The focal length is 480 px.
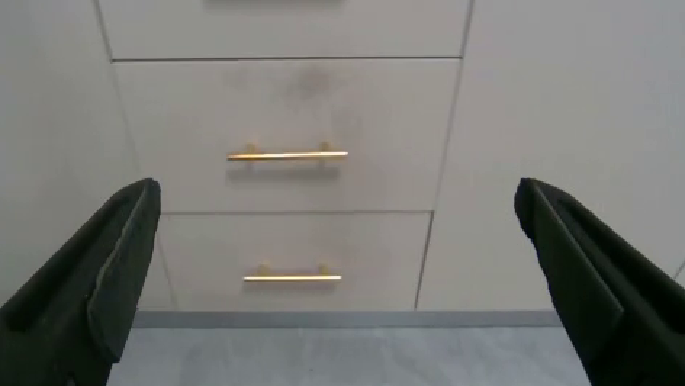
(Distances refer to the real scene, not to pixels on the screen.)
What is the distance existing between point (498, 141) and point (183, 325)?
637 millimetres

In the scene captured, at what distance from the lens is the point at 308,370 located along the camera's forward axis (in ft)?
2.669

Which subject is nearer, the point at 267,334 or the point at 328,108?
the point at 328,108

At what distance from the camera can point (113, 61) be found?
0.522m

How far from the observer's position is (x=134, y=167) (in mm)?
607

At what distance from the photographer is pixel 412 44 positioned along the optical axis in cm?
52.8

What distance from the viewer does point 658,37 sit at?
0.540 meters

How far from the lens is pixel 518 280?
75.7 centimetres

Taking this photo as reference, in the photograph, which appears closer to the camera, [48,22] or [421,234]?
[48,22]

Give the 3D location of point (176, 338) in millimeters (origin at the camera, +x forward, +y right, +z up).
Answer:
(847, -308, -270)

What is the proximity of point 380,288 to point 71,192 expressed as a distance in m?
0.479

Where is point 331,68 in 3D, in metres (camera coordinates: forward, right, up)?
(0.538, -0.013, 0.140)

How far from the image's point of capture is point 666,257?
0.743m

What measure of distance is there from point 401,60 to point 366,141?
10.9 centimetres

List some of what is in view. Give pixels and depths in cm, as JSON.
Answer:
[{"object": "drawers", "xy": [285, 125], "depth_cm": 57.8}]

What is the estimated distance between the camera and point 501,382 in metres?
0.816

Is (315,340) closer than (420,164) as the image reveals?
No

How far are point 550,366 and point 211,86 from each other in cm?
73.3
